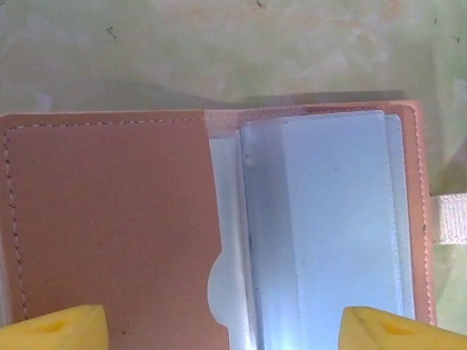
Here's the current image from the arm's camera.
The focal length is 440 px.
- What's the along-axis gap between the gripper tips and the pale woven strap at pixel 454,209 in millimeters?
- 83 millimetres
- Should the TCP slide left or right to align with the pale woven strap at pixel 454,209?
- right
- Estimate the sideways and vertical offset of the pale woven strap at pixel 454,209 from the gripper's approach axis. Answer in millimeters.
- right by 96 millimetres, then down by 33 millimetres
